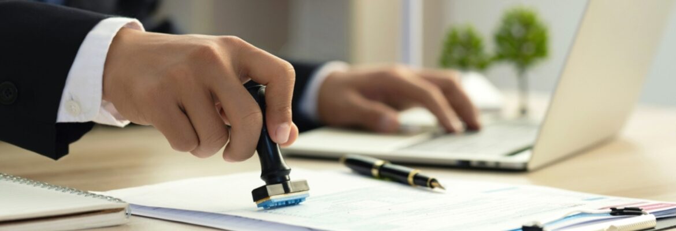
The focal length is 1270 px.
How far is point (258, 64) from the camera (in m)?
1.071
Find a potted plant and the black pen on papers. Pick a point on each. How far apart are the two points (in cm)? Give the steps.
Potted plant: at (522, 46), depth ≈ 197.9 cm
Black pen on papers: at (389, 171), depth ≈ 120.7 cm
Gap across the image ≈ 28.8 cm
Depth gap = 197.9 - 120.7 = 77.2 cm
Distance = √(gap across the image² + depth gap²) = √(28.8² + 77.2²) = 82.4 cm
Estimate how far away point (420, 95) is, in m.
1.681
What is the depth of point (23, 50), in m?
1.172
